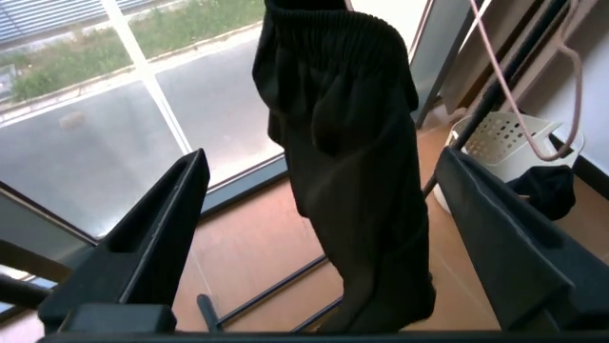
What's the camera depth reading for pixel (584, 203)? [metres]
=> 1.308
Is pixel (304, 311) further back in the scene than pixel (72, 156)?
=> Yes.
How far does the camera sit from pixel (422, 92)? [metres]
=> 1.436
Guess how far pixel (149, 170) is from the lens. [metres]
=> 1.107
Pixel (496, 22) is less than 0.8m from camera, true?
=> No.
